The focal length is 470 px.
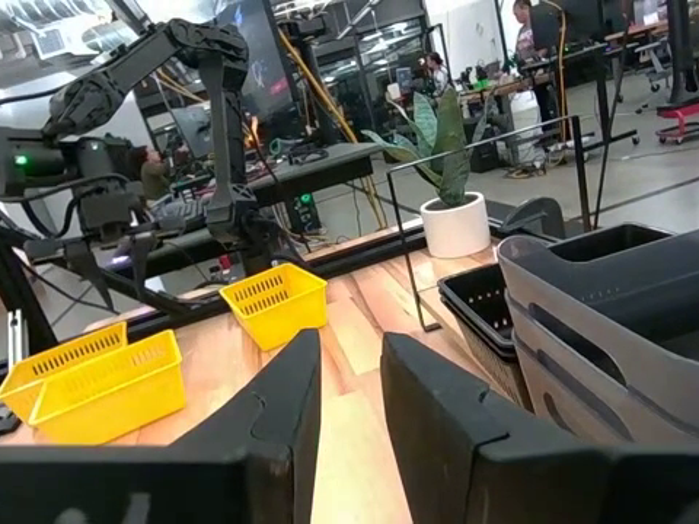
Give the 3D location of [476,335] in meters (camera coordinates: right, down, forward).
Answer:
(0.082, 0.048, 0.312)

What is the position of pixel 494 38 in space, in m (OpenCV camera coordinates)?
(1.112, -1.731, 3.727)

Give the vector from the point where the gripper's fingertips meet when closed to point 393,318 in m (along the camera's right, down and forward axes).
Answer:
(0.050, 0.049, 0.472)

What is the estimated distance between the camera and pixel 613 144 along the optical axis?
4.008 meters

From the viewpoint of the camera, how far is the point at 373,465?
1.171ft

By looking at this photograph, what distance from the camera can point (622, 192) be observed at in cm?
309.4

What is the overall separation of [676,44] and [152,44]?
14.071ft

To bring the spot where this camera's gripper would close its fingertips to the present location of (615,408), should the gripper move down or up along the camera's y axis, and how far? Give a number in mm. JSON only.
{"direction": "down", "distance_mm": 30}

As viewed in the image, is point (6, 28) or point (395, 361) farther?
point (6, 28)

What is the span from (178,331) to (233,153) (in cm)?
29.5

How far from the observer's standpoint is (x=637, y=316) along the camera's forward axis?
25.7 cm

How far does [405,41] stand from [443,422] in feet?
13.670

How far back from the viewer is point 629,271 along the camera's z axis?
25.2 cm

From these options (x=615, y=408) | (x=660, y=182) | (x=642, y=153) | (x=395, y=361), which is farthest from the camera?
(x=642, y=153)

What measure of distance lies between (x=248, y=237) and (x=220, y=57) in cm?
27.4

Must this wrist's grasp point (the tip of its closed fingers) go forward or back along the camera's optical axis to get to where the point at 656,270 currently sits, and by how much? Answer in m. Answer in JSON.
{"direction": "forward", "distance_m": 0.146}

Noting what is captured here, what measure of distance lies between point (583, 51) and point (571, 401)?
13.072ft

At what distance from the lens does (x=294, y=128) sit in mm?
1485

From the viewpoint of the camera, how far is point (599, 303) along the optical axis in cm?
25.3

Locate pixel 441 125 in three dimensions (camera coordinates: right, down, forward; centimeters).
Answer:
(12.2, -18.2, 64.0)

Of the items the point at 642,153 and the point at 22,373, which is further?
the point at 642,153

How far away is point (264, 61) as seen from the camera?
1160 mm

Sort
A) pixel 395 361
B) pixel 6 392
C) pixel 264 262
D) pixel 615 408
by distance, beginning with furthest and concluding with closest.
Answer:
pixel 264 262
pixel 6 392
pixel 615 408
pixel 395 361

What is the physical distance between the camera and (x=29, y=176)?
19.72 inches

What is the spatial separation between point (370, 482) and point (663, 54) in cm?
464.5

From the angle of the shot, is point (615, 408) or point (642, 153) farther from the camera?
point (642, 153)

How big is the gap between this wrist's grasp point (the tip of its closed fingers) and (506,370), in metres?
0.189
